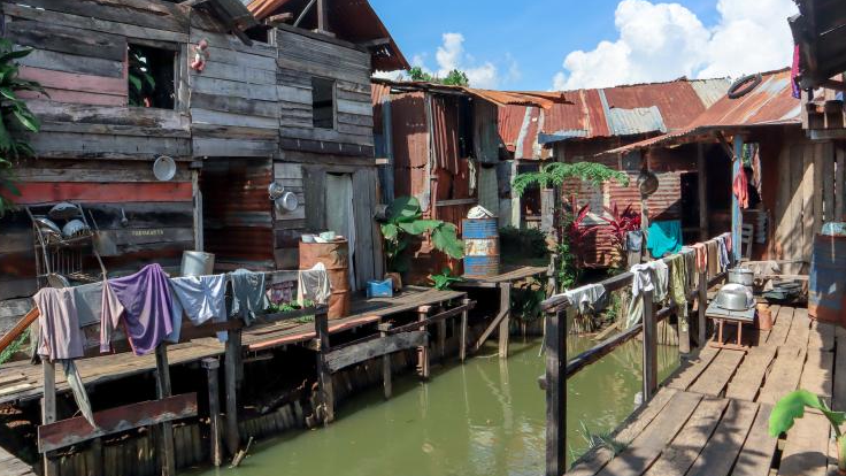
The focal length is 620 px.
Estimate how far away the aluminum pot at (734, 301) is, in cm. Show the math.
Edge pixels: (715, 299), (748, 299)
Physical span ≈ 40.4 cm
Apparent span = 748 − 715 = 33 px
Depth = focal length × physical span ÷ apparent span = 620 × 40.4 ÷ 33 = 759.0 cm
